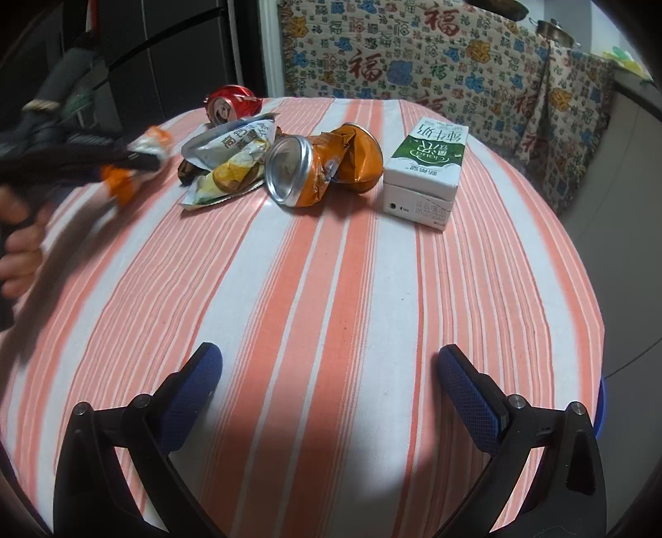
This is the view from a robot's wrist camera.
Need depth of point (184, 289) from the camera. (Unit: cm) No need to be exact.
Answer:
About 13cm
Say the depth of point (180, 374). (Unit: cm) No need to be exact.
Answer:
About 8cm
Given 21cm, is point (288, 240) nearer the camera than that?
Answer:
Yes
